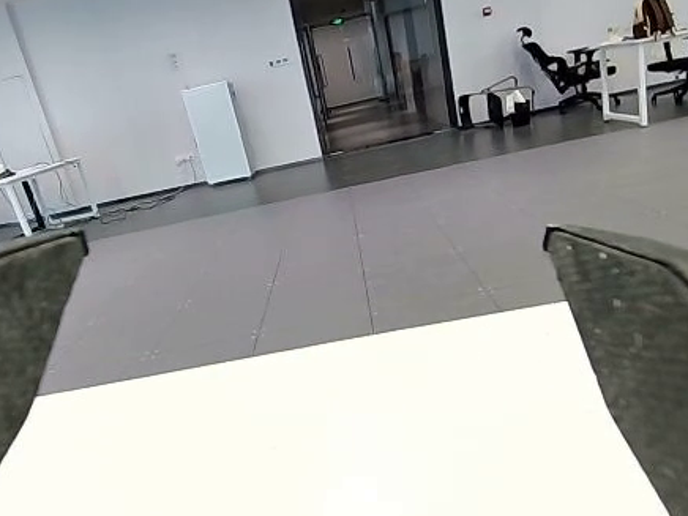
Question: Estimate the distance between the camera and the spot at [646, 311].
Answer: 69 mm

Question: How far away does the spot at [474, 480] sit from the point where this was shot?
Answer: 305 mm

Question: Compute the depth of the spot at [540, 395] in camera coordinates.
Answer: 365 mm

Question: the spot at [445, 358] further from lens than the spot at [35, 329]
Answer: yes

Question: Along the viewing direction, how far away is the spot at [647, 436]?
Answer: 72 mm

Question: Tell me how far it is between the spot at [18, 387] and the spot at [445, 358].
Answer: 385 mm

